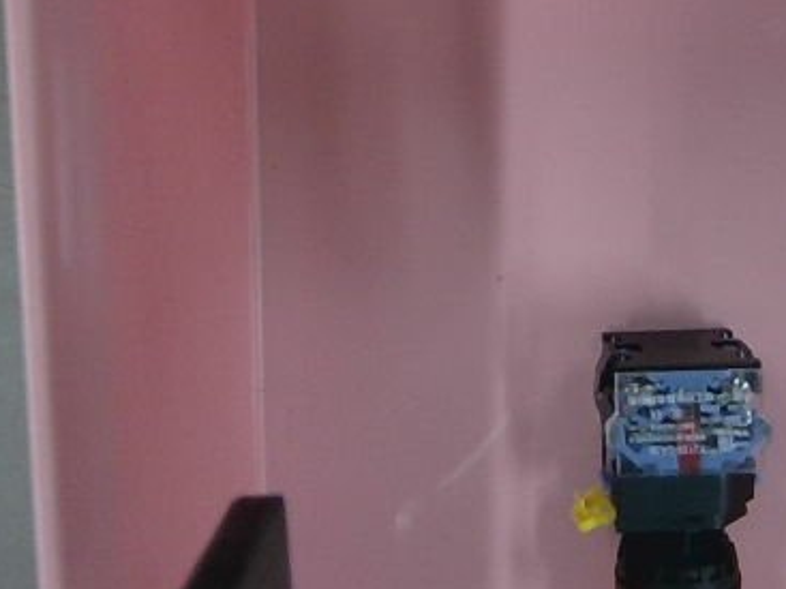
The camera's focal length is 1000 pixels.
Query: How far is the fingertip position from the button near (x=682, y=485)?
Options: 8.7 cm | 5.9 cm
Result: 5.9 cm
